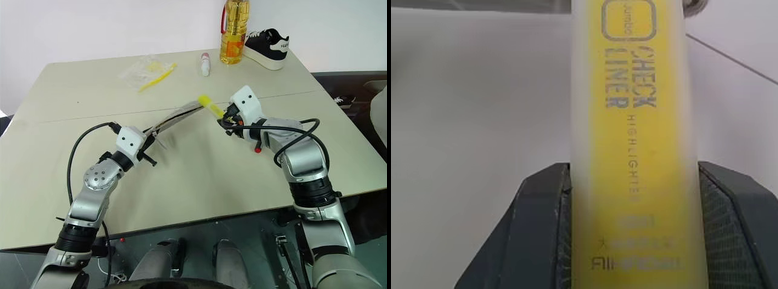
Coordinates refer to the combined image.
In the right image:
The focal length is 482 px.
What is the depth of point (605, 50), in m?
0.100
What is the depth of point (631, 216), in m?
0.087
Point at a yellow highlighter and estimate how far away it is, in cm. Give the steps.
Pixel: (634, 75)
Edges: (571, 97), (690, 96)
Span in the image = sqrt((690 - 571)^2 + (97 - 96)^2) = 119 px
True span: about 2.4 cm
Distance from the camera = focal length * true span / span in the image = 482 * 2.4 / 119 = 9.7 cm
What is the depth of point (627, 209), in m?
0.087
